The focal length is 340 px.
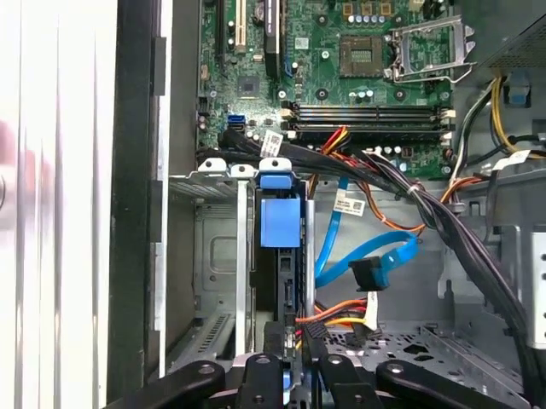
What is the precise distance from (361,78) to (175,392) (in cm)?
31.6

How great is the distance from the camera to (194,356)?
228 mm

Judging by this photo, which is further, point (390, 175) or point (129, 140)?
point (390, 175)

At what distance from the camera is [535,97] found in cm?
33.3

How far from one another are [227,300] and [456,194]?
0.775 feet

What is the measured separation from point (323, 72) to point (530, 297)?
251mm

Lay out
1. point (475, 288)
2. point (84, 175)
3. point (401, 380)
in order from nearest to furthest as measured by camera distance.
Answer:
1. point (401, 380)
2. point (475, 288)
3. point (84, 175)

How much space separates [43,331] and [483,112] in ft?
1.618

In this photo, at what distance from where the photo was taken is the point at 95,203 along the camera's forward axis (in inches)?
13.70

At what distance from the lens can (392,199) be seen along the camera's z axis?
1.092 feet

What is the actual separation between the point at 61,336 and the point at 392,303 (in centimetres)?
33.7

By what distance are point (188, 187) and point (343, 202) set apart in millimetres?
127

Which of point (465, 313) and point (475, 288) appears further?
point (465, 313)

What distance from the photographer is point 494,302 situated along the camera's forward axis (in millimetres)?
208

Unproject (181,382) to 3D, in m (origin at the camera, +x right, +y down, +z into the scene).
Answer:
(-0.027, 0.052, 0.100)

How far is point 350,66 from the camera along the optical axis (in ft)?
1.079

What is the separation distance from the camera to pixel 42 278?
34.5 centimetres

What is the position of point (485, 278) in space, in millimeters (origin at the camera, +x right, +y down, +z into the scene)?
(133, 44, 209)

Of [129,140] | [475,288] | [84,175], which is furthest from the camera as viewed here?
[84,175]

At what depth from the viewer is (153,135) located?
173mm

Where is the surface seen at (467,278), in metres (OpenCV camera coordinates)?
(0.161, 0.058, 0.276)

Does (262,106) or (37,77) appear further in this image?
(37,77)

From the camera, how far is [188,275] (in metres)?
0.310
